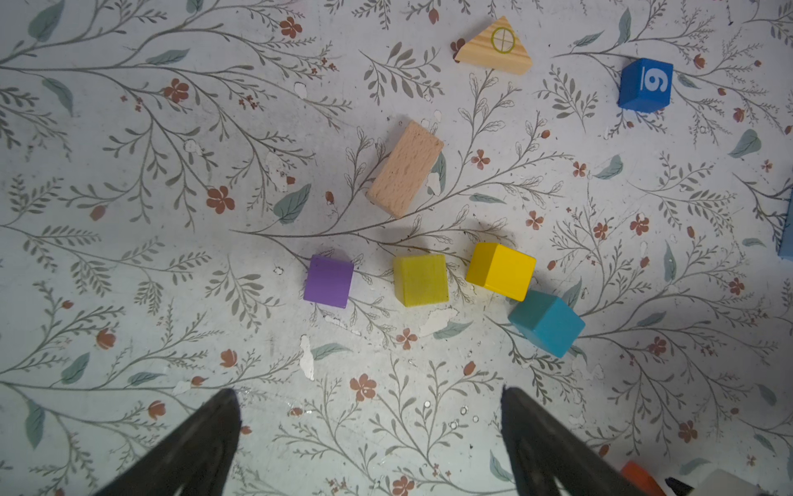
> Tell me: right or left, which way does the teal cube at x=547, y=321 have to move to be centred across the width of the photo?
left
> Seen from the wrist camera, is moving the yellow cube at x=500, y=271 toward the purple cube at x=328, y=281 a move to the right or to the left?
left
